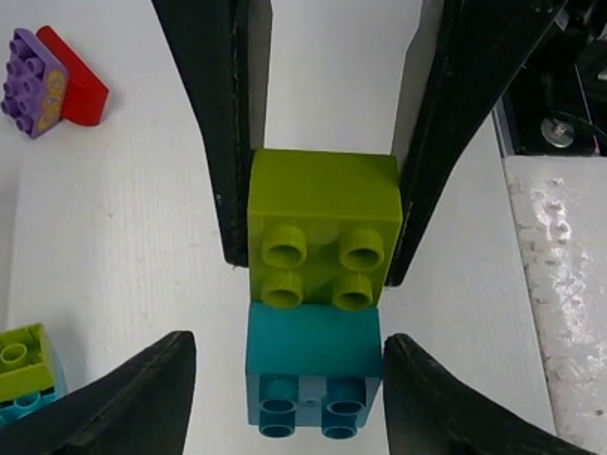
Operator: Depth-wise, the lime green brick @ column 323, row 208 or the purple brick @ column 35, row 89: which comes first?
Robot: lime green brick
Operator: Width of the lime green brick @ column 323, row 208 greater than 2 inches? Reply YES or NO.
Robot: NO.
Operator: Before the grasp: does the purple brick @ column 35, row 89 fit within a 1 inch grip aperture? Reply YES or NO.
Robot: NO.
